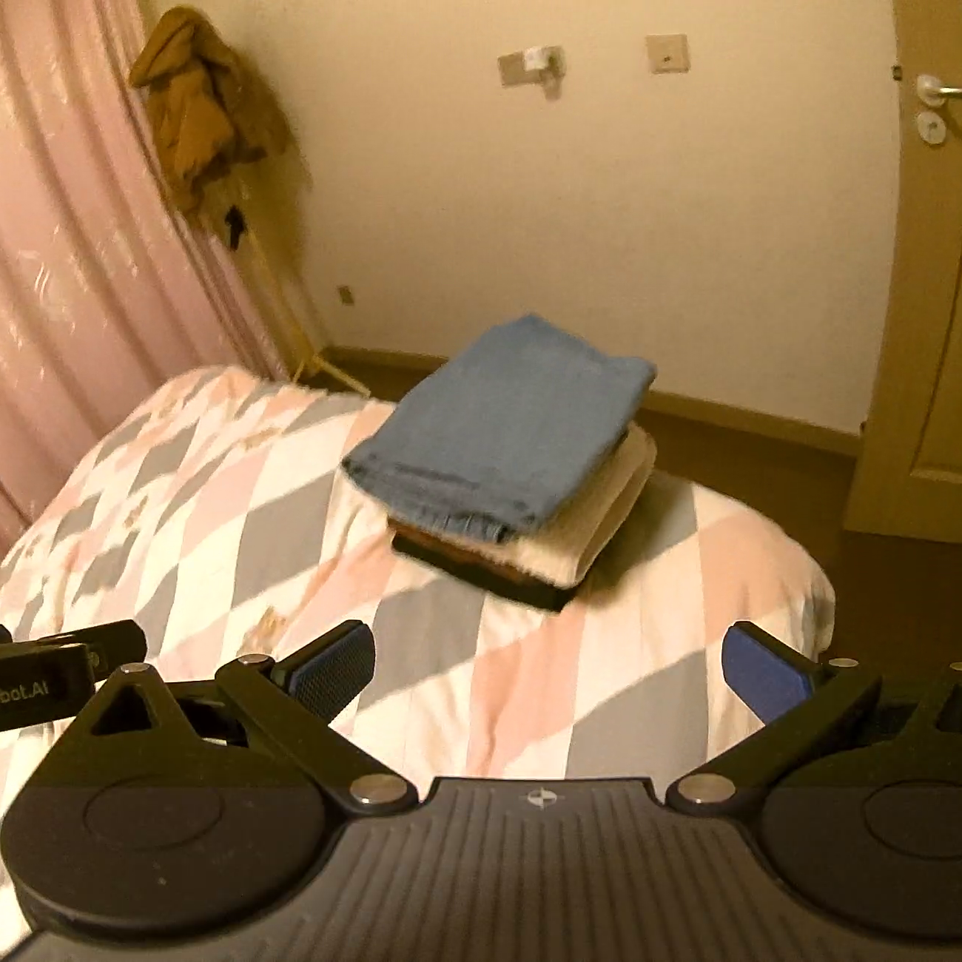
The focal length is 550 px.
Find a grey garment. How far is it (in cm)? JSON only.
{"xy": [485, 449], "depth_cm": 51.0}
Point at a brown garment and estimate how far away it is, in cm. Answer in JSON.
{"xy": [214, 118], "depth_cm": 109.8}
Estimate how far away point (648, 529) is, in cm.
59.5
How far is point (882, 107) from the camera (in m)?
0.722
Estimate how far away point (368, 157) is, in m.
1.393
